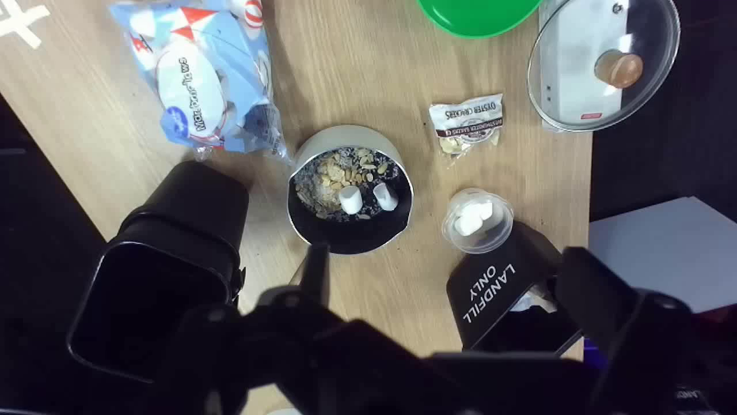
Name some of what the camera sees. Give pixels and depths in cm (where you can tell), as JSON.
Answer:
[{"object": "marshmallow bag", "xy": [189, 86], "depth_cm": 44.9}, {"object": "clear tub", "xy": [489, 237]}, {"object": "table", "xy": [397, 294], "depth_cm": 73.5}]

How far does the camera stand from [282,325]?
107 mm

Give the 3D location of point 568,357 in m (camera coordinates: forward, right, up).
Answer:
(0.859, 0.406, -0.300)

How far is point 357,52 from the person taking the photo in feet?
1.708

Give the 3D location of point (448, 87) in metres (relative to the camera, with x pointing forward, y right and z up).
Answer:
(0.554, 0.106, 0.159)

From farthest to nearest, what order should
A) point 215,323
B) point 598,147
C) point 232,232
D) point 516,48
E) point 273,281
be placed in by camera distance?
point 598,147, point 273,281, point 516,48, point 232,232, point 215,323

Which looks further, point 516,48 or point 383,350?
point 516,48

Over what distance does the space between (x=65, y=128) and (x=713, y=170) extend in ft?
6.428

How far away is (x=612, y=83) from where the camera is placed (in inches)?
19.63

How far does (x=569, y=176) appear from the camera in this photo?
0.643 meters

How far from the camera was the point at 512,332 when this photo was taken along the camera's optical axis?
0.690 m

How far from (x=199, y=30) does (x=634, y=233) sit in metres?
1.610

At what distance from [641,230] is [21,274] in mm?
2120

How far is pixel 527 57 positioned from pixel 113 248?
518 millimetres

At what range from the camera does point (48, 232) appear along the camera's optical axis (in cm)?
129.0

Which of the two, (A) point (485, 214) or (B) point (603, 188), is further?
(B) point (603, 188)

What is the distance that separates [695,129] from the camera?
1471 millimetres

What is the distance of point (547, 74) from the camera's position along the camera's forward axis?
525 mm
